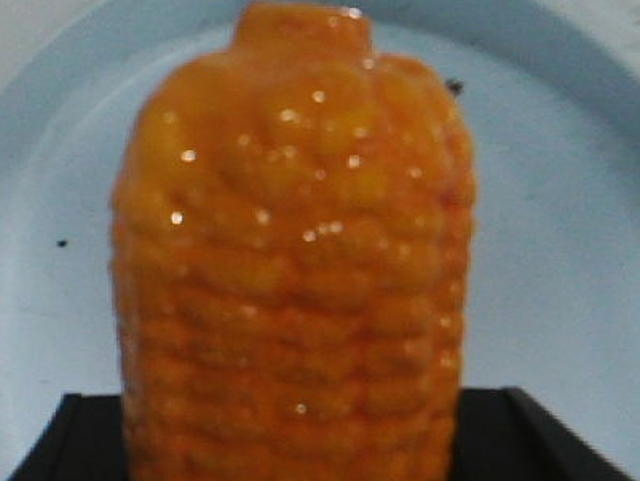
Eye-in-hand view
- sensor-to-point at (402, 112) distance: 85 millimeters
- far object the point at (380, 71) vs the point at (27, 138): the point at (27, 138)
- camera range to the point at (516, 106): 169 millimeters
